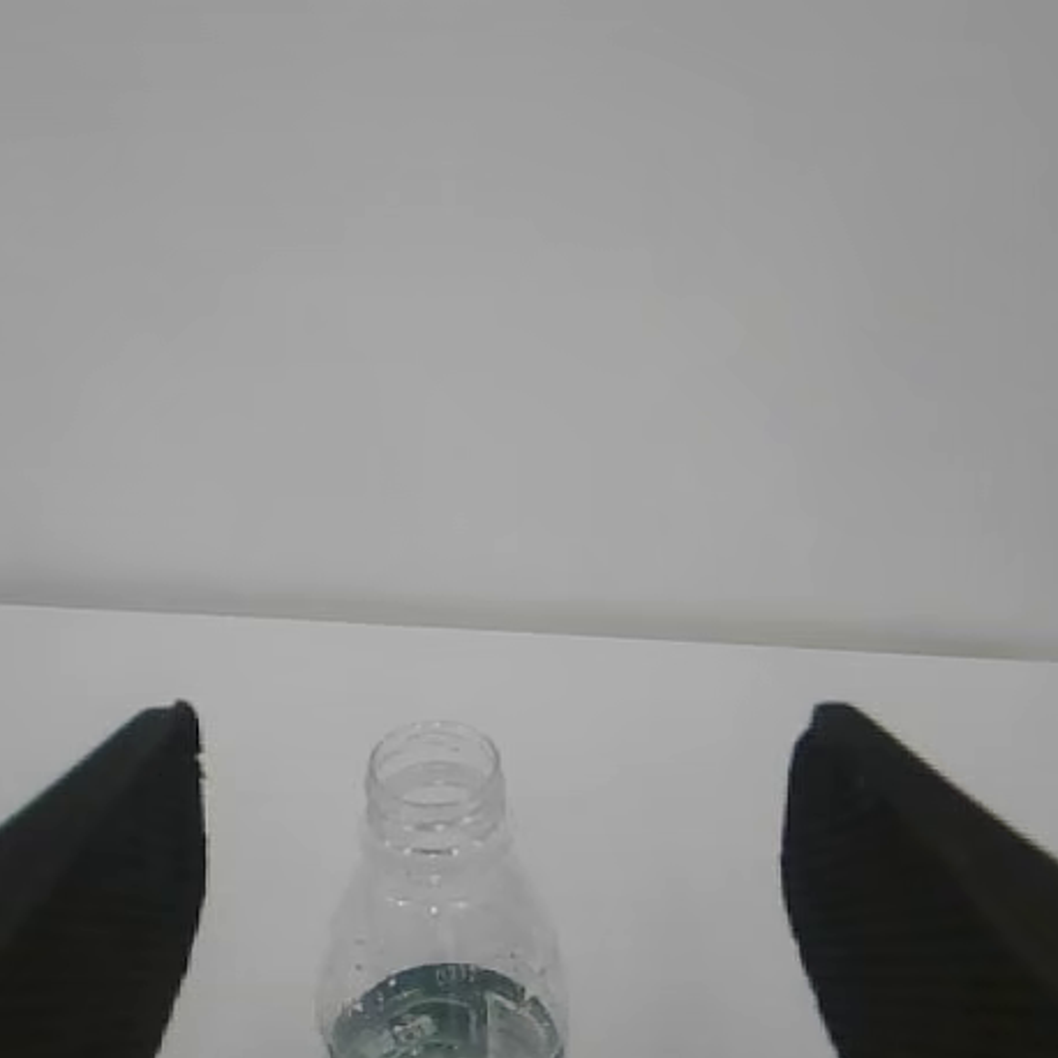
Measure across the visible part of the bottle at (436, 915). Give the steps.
True size ~ 5.0 cm
Opposite edges: (336, 915), (546, 915)
Apparent size = 546 - 336 = 210 px
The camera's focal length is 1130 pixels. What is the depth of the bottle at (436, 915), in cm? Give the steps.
Distance = focal length * true size / apparent size = 1130 * 5.0 / 210 = 26.9 cm
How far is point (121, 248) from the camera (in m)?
0.496
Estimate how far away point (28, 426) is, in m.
0.550
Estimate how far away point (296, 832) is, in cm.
45.4
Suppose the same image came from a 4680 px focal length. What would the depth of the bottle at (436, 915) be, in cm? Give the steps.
Distance = focal length * true size / apparent size = 4680 * 5.0 / 210 = 111.4 cm
